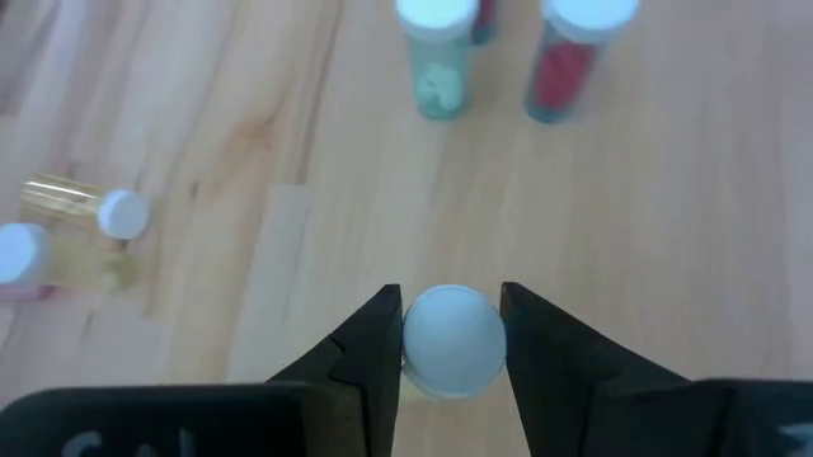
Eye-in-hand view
To line the gripper up with the yellow bottle seen at (69, 201), it needs to move 21.6 centimeters to the left.
Measured at the fingertips, my distance to the white cap seen at (452, 324) is 1.2 centimeters.
Along the gripper's pointing direction, the yellow bottle seen at (69, 201) lies ahead of the fingertips by 13.9 centimeters.
